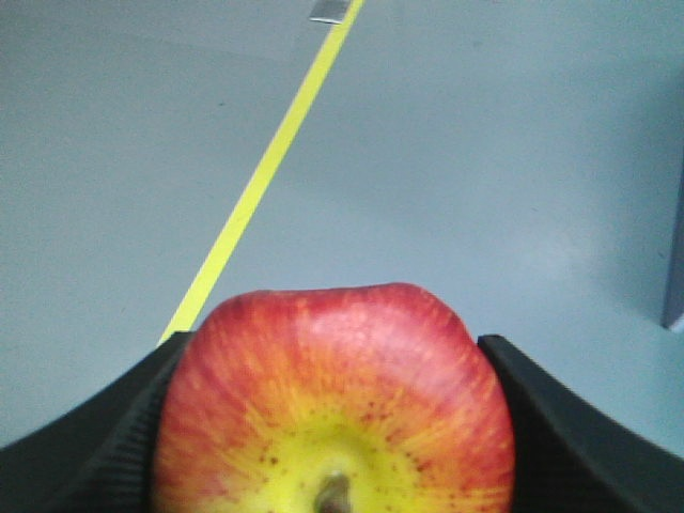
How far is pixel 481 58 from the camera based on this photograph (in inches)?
60.28

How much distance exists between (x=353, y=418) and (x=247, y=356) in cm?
2.2

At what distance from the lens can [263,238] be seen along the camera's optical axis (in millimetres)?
1364

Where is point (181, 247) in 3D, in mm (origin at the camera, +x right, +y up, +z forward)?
(-419, -25, 1386)

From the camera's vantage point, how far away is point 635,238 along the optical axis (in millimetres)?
1205

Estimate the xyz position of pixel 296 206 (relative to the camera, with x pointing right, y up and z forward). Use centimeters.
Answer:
(-11.7, 8.2, 138.9)

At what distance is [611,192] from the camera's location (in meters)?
1.27

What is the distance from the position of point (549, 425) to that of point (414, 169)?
1.33 m

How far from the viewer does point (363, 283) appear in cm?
126.0

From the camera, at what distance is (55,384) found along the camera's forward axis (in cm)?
125.2

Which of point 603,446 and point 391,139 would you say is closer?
point 603,446

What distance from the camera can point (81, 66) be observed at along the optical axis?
1791 millimetres

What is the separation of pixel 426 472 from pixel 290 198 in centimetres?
133.2

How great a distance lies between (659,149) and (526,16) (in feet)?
1.87

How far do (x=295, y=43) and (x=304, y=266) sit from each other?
790 mm

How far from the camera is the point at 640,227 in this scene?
1215 mm

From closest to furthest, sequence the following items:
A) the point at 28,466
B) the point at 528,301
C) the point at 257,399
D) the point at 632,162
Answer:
1. the point at 28,466
2. the point at 257,399
3. the point at 528,301
4. the point at 632,162

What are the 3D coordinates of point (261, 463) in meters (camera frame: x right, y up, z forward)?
(-0.013, -0.038, 0.089)

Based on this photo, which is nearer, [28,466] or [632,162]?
[28,466]

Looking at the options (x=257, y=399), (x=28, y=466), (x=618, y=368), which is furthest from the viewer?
(x=618, y=368)

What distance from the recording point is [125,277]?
4.475 ft

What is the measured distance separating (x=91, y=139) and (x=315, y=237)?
0.81 meters

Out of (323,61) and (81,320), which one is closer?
(81,320)
